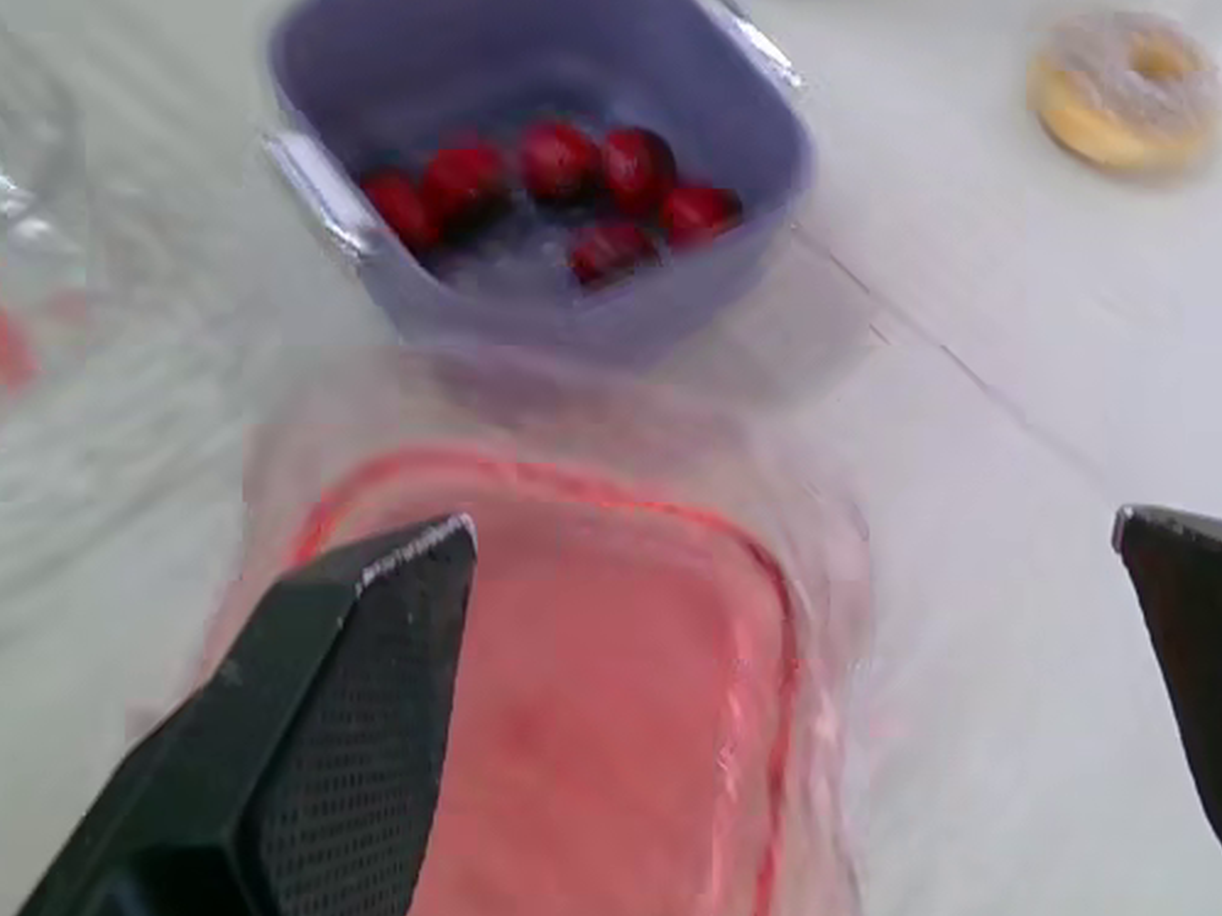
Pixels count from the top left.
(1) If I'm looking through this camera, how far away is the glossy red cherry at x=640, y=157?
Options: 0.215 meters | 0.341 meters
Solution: 0.341 meters
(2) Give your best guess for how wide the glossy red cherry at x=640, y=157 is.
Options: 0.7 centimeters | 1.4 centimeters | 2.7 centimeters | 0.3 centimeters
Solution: 2.7 centimeters
